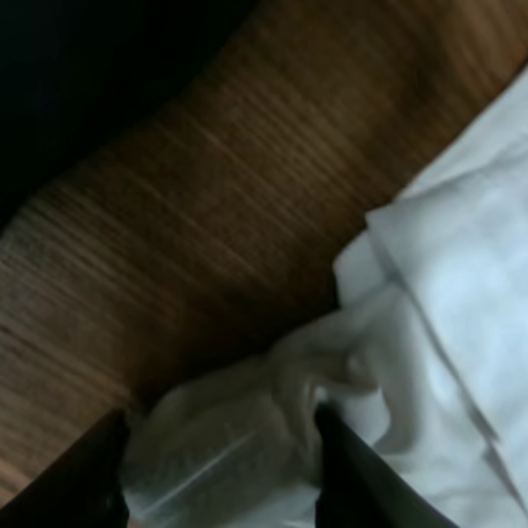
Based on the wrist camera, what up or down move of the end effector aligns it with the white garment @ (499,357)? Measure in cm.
up 0.5 cm
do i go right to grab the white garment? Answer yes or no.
yes
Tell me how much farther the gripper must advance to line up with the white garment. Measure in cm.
around 1.9 cm
